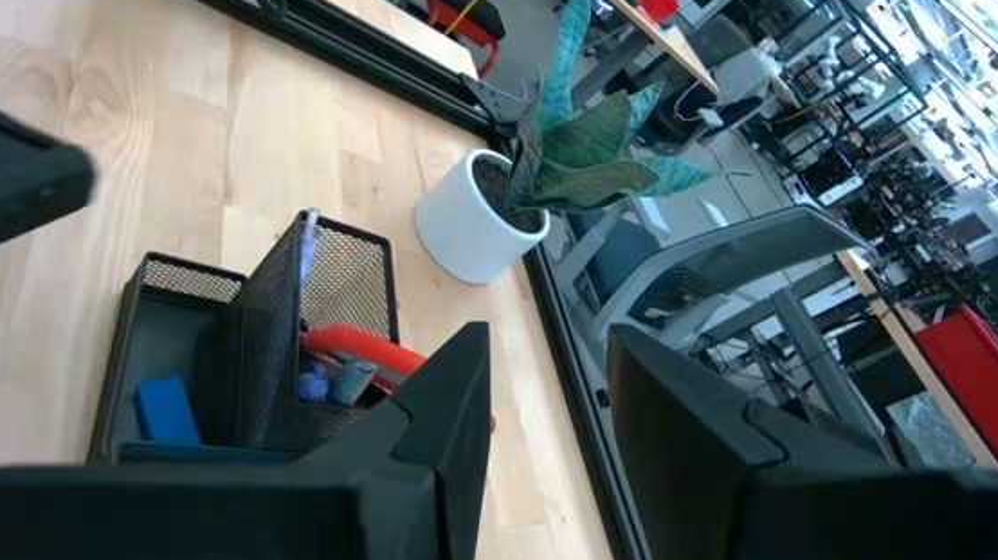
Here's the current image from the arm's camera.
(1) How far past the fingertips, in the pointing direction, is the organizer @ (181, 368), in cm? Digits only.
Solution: 16.3
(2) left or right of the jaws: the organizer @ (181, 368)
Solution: left
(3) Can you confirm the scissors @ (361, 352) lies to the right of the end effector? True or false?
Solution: false
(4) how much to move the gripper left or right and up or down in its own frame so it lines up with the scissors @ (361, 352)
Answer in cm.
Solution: left by 5.8; down by 5.9
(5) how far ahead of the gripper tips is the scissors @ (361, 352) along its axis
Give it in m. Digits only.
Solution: 0.095
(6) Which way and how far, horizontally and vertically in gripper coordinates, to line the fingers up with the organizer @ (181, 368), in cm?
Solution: left by 17.0; down by 11.0
